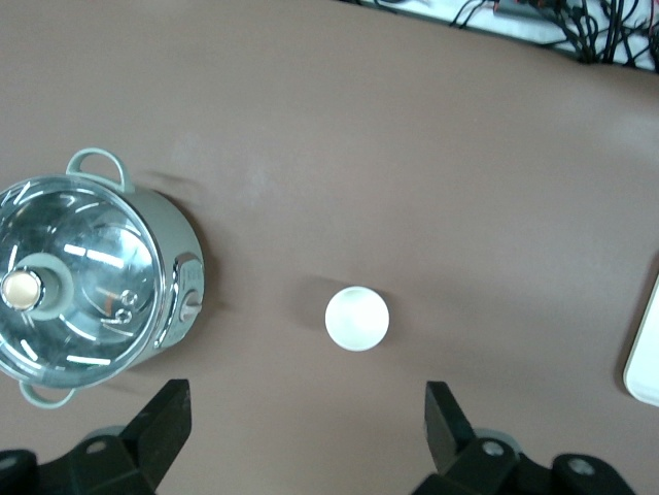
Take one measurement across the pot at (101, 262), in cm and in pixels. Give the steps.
Physical span ≈ 23.4 cm
Opposite edges: (32, 178), (132, 364)
Span in the image = sqrt((132 - 32)^2 + (364 - 178)^2) = 211 px
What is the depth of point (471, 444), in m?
0.111
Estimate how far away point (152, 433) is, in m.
0.121
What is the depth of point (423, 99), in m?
0.551
